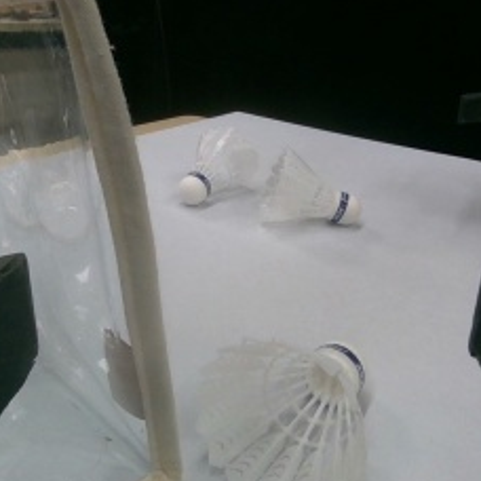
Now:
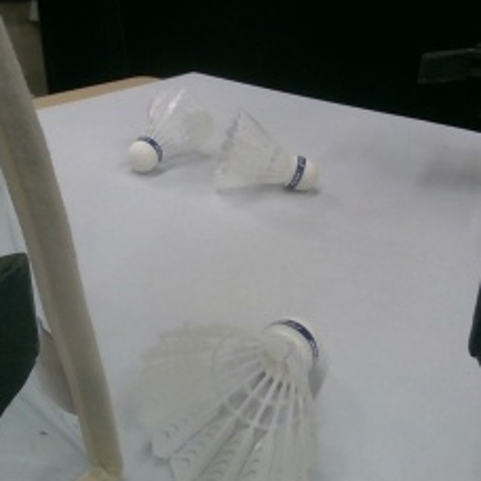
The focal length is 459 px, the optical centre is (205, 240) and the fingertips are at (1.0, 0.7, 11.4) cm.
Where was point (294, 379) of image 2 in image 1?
[342, 400]
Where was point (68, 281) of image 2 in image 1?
[149, 295]
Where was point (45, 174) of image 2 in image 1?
[139, 200]
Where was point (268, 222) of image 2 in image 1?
[313, 254]
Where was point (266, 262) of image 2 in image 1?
[312, 291]
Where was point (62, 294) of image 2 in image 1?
[143, 307]
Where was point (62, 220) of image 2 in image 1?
[150, 242]
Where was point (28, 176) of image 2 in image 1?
[125, 202]
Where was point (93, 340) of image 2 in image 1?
[165, 349]
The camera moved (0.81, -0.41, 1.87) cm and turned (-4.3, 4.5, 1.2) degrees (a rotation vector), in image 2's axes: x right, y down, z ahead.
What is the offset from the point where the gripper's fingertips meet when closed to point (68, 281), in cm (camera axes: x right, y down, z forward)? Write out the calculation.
Same point in image 1: (149, 295)
Lens distortion: small
Without the rotation = (149, 295) rotated by (4.3, -4.5, -1.2) degrees = (113, 262)
Disparity in x = 113 - 68 = 45 px
Pixels from centre = 113 - 205 = -92 px
Depth = (focal length · move right - pixels from centre · move ahead) / disparity = (459 · 0.81 - (-92) · 1.87) / 45 = (371.79 - (-172.04)) / 45 = 543.83 / 45 = 12.1 cm
Right of the camera = (x - centre x) · depth / focal length = (68 - 205) · 12.1 / 459 = -3.6 cm
Down from the camera = (y - centre y) · depth / focal length = (281 - 240) · 12.1 / 459 = 1.1 cm
From the fingertips = (right, down, depth) - fingertips = (-3.6, 1.1, 12.1) - (1.0, 0.7, 11.4) = (-4.6, 0.4, 0.7) cm
Between the fingers? maybe
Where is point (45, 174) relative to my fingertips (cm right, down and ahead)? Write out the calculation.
Same point in image 1: (139, 200)
Lens distortion: small
Without the rotation = (139, 200) rotated by (4.3, -4.5, -1.2) degrees = (100, 166)
Disparity in x = 100 - 45 = 55 px
Pixels from centre = 100 - 205 = -105 px
Depth = (focal length · move right - pixels from centre · move ahead) / disparity = (459 · 0.81 - (-105) · 1.87) / 55 = (371.79 - (-196.35)) / 55 = 568.14 / 55 = 10.3 cm
Right of the camera = (x - centre x) · depth / focal length = (45 - 205) · 10.3 / 459 = -3.6 cm
Down from the camera = (y - centre y) · depth / focal length = (174 - 240) · 10.3 / 459 = -1.5 cm
From the fingertips = (right, down, depth) - fingertips = (-3.6, -1.5, 10.3) - (1.0, 0.7, 11.4) = (-4.6, -2.2, -1.1) cm
Between the fingers? no
